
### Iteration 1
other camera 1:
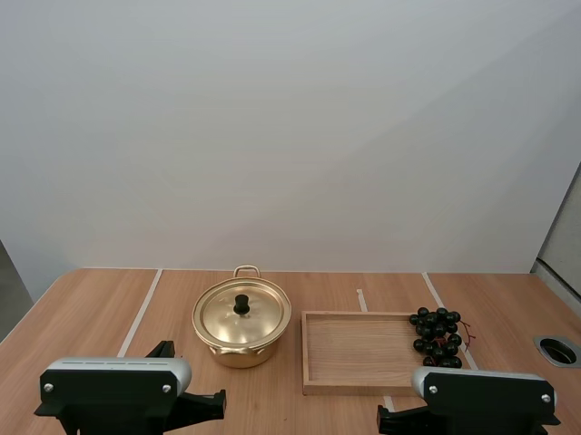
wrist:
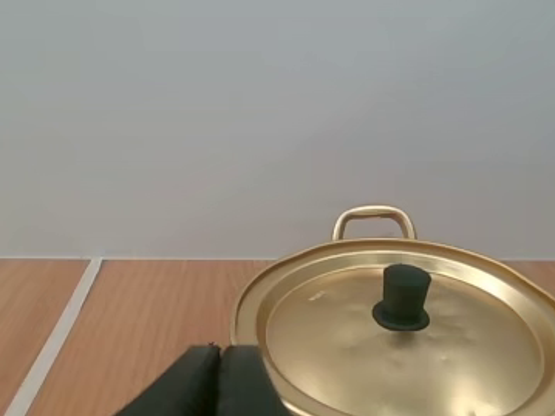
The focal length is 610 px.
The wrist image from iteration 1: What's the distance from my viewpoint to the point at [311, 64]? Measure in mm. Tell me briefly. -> Roughly 448 millimetres.

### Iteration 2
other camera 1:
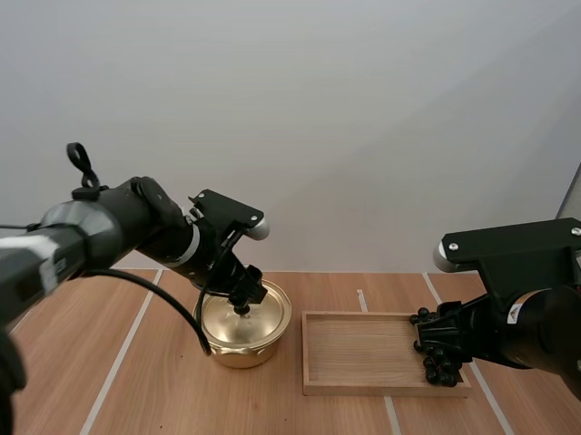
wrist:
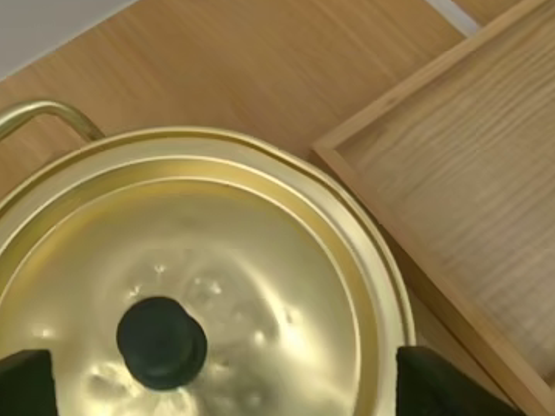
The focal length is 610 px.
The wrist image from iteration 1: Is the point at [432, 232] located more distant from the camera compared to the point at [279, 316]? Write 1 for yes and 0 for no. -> 1
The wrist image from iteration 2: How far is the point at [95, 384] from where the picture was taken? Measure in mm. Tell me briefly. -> Maybe 198 millimetres.
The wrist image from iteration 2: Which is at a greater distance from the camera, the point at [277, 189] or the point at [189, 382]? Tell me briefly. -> It's the point at [277, 189].
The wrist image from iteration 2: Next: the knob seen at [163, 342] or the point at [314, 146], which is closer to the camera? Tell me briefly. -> The knob seen at [163, 342] is in front.
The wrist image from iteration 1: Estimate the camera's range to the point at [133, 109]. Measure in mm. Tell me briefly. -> 464 millimetres or so.
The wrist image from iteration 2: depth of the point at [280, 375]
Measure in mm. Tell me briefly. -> 202 millimetres from the camera.
